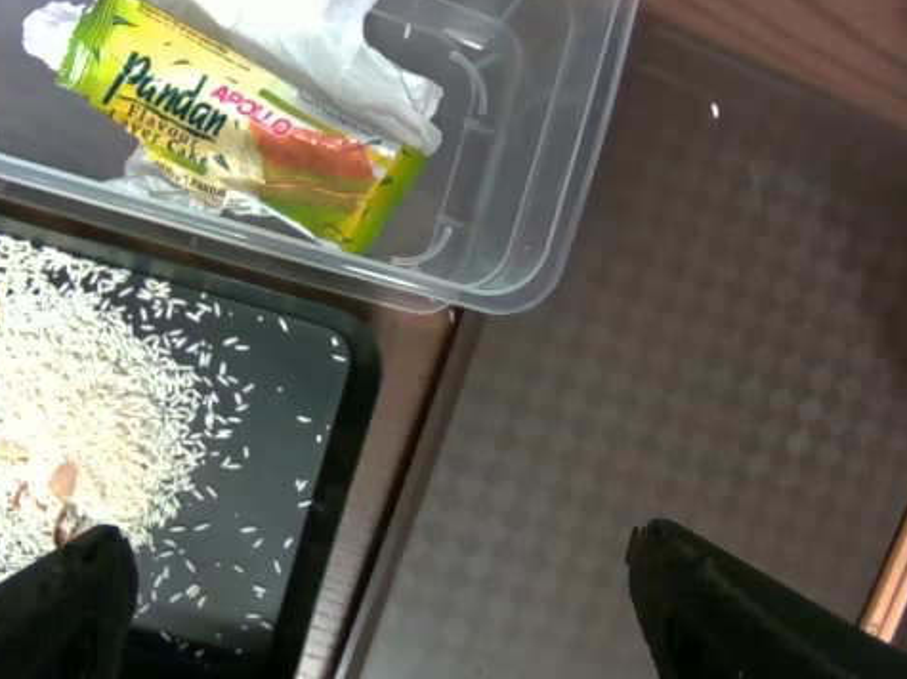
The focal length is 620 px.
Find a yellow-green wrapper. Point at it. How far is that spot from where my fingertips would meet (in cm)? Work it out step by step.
Where the fingertips would meet: pixel (371, 556), depth: about 9.5 cm
Yellow-green wrapper: pixel (239, 136), depth: about 24.7 cm
Forward = object depth - fingertip depth = 24.7 - 9.5 = 15.2 cm
Right of the fingertips: about -5.4 cm
Down from the fingertips: about -11.4 cm
Distance = sqrt(forward^2 + right^2 + down^2) = sqrt(15.2^2 + (-5.4)^2 + (-11.4)^2) = 19.8 cm
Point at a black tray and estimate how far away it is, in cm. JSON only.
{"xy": [316, 384], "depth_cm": 28.9}
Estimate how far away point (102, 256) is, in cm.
27.4
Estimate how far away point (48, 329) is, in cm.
27.2
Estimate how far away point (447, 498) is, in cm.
29.9
